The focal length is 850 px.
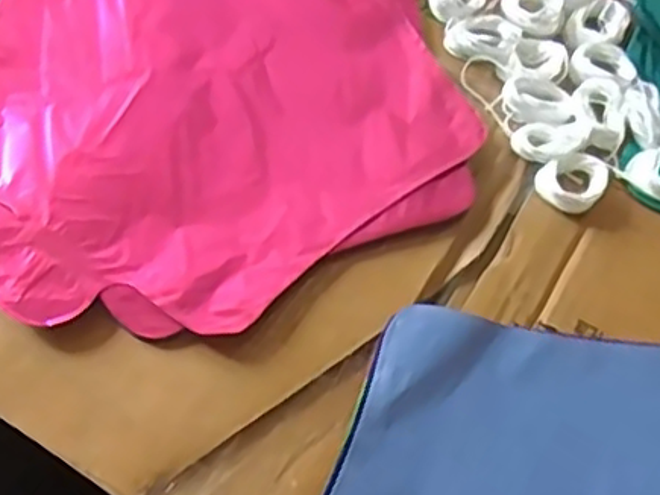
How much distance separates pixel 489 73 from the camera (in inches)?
16.90

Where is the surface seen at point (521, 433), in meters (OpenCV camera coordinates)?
(0.076, 0.074, 0.343)

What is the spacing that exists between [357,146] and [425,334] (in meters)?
0.10

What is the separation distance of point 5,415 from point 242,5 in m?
0.23

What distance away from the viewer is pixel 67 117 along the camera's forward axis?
37.8 centimetres

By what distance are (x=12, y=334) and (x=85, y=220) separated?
0.186ft

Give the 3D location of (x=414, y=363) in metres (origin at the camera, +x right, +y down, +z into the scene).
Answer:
(0.034, 0.047, 0.346)

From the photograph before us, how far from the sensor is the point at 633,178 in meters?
0.41

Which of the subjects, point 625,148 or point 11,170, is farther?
point 625,148

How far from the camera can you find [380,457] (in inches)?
13.02

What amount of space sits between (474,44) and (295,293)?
0.16 metres

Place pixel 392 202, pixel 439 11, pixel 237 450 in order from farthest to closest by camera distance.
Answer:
1. pixel 439 11
2. pixel 392 202
3. pixel 237 450

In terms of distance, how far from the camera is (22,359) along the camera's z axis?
1.093 ft

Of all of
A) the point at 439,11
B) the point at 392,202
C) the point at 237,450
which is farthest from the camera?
the point at 439,11

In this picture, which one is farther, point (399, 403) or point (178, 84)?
point (178, 84)

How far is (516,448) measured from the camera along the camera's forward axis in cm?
34.1

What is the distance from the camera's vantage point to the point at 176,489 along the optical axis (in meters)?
0.32

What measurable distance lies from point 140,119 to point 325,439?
165mm

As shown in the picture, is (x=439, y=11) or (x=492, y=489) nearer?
(x=492, y=489)

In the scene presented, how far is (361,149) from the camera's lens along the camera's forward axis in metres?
0.40

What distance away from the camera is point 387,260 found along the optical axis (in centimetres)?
37.7

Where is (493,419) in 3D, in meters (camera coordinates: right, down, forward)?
(0.065, 0.069, 0.344)

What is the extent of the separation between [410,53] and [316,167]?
79 mm
